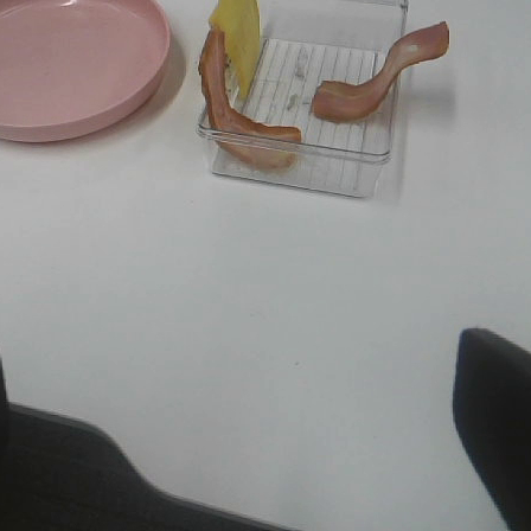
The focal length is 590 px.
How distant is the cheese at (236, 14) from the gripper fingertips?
Approx. 382 millimeters.
